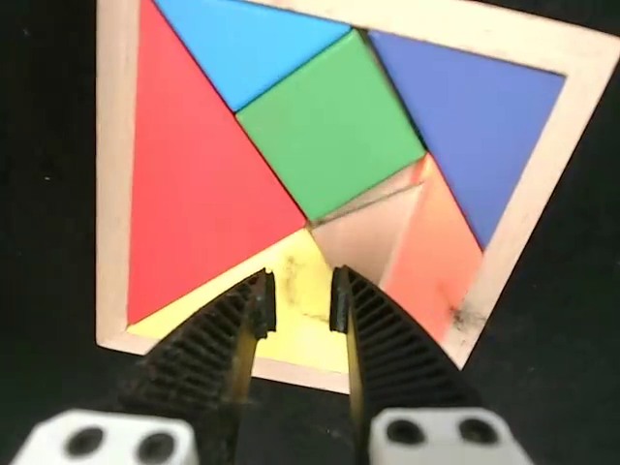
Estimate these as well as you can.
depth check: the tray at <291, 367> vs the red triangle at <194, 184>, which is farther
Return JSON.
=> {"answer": "tray"}
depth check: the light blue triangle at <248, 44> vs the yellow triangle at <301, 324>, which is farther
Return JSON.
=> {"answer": "yellow triangle"}
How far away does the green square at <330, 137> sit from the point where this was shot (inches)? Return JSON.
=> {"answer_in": 4.9}
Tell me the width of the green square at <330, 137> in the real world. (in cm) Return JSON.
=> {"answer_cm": 3.9}
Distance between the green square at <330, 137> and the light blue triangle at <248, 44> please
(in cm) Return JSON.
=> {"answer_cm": 3.3}
